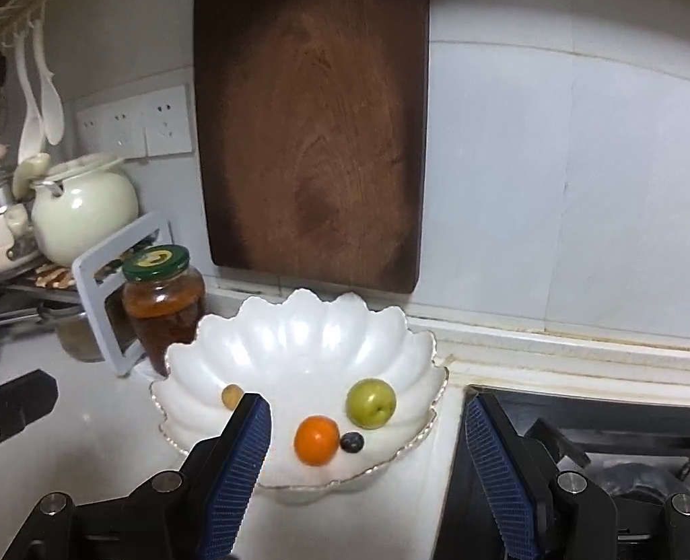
[request] I'd like the distance from the camera to the spot at pixel (233, 42). A rough figure will do.
[reply] Approximately 39 cm.
[request] So how far is the spot at pixel (288, 353) from the spot at pixel (641, 153)? A rough figure will do.
[reply] Approximately 45 cm.
[request] between the spot at pixel (530, 355) and the spot at pixel (641, 153) which is further from camera
[reply] The spot at pixel (530, 355).
[request] Can you tell how far the spot at pixel (314, 256) is from the camera? A rough figure will do.
[reply] Approximately 47 cm.
